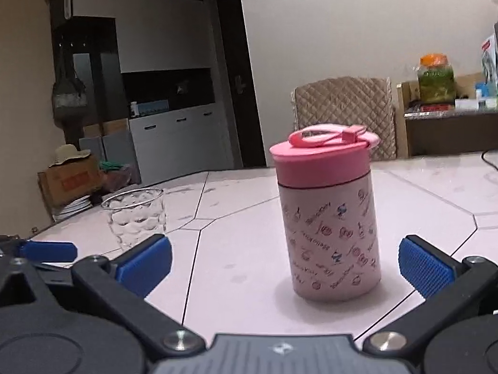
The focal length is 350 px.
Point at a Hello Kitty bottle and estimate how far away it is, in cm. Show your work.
Pixel: (323, 161)
Opposite edges: (282, 212), (375, 212)
Size in pixels = 375 - 282 = 93 px
Physical size ~ 7.9 cm
Depth = focal length * physical size / size in pixels = 350 * 7.9 / 93 = 29.7 cm
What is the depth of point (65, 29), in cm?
213.8
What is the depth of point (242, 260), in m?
0.41
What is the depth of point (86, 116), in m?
2.38
